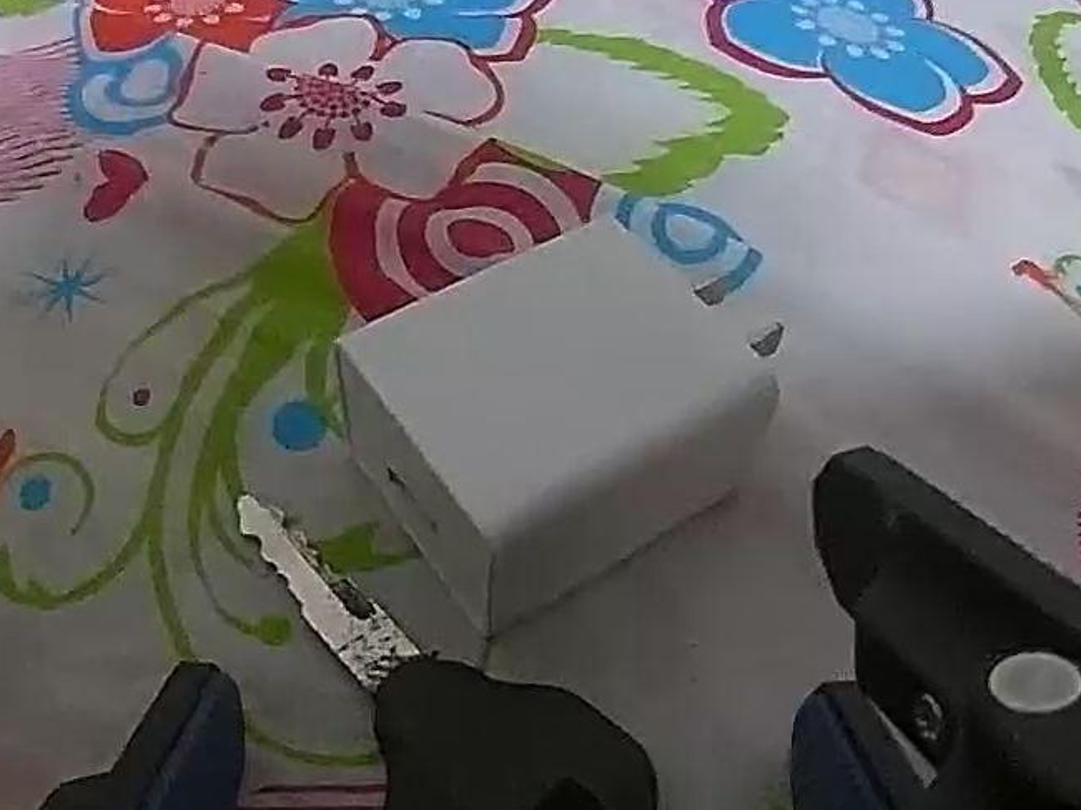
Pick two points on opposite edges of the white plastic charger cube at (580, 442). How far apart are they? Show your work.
Physical span ~ 4.2 cm
Edge pixels: (476, 272), (643, 545)
Apparent span = sqrt((643 - 476)**2 + (545 - 272)**2) = 320 px
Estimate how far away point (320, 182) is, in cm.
18.6
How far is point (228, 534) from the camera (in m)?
0.139
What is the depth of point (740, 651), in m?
0.130
